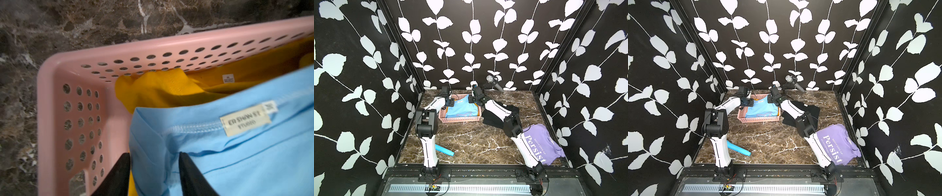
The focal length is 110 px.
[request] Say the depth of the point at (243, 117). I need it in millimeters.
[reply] 92mm
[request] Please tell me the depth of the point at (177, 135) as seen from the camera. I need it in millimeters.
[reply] 94mm
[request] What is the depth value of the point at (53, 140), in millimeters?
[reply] 79mm
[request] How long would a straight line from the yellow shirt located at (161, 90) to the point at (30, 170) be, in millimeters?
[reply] 217mm
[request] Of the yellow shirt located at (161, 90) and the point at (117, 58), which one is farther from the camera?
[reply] The yellow shirt located at (161, 90)
